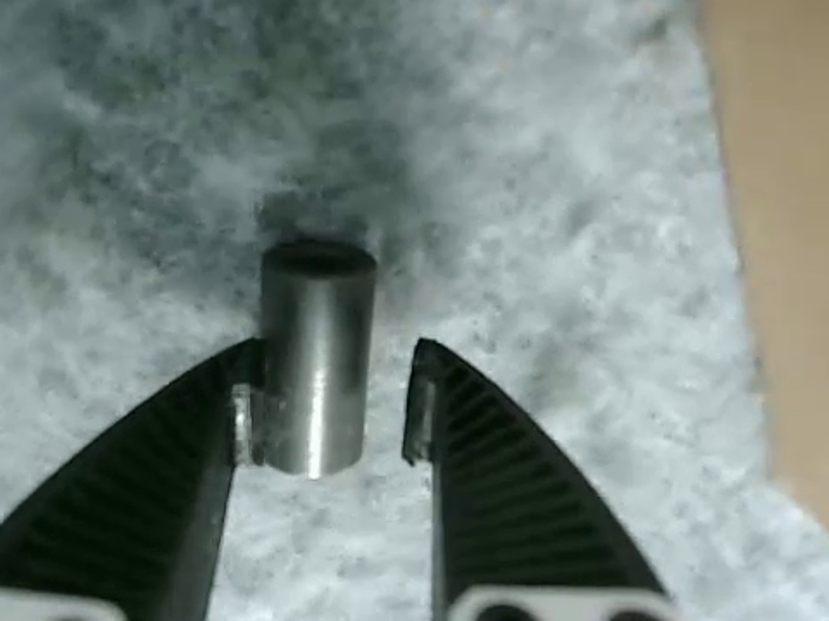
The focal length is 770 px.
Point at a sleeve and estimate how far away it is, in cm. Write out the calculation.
Position in the image: (316, 323)
Edge pixels: (313, 478), (319, 239)
Apparent size = √((319 - 313)² + (478 - 239)²) = 239 px
Real size ≈ 3.6 cm
Distance from the camera = focal length · real size / apparent size = 770 · 3.6 / 239 = 11.6 cm
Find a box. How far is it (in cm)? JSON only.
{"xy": [774, 150], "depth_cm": 11.7}
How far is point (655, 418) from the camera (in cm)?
14.5
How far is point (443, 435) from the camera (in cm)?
10.4
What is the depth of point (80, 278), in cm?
12.2
